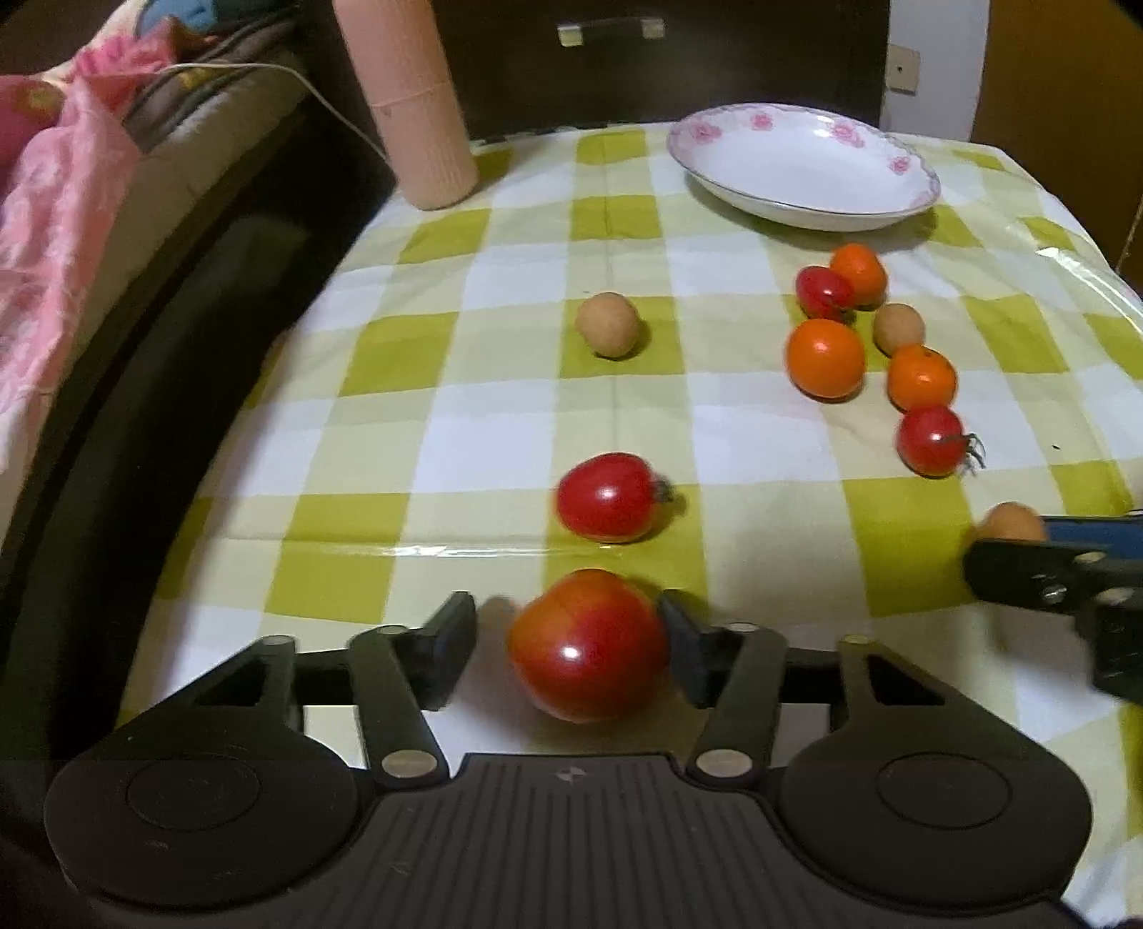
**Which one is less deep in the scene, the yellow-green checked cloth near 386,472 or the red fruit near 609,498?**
the red fruit

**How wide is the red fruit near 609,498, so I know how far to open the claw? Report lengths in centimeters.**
roughly 3.3 centimeters

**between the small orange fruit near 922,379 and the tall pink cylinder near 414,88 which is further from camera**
the tall pink cylinder

